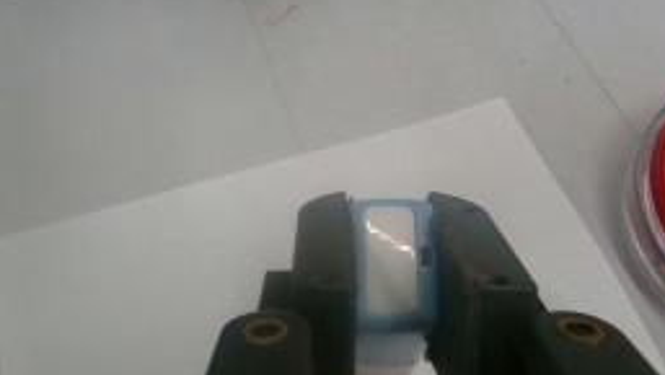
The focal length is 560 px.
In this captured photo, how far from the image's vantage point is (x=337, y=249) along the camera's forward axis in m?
0.076

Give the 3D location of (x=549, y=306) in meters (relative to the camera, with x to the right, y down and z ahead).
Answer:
(0.053, 0.029, 0.135)

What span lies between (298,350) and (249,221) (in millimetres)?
90

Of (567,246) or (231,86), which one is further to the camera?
(231,86)

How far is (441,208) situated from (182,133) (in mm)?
99

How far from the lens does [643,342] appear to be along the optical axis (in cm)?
13.1

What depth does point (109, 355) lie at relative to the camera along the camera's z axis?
0.427ft

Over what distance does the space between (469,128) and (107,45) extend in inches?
4.50

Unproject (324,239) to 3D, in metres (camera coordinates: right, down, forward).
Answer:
(-0.001, 0.007, 0.079)

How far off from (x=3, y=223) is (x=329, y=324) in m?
0.118

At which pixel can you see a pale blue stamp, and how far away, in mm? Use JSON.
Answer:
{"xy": [386, 272], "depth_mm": 79}

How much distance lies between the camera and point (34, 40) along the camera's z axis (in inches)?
7.06

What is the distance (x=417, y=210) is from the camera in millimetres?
84

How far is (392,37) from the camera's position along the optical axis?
17.9 centimetres

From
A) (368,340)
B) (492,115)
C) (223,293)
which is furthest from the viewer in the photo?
(492,115)

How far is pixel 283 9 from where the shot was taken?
0.607 feet

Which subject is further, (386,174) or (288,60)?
(288,60)

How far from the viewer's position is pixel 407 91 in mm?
168
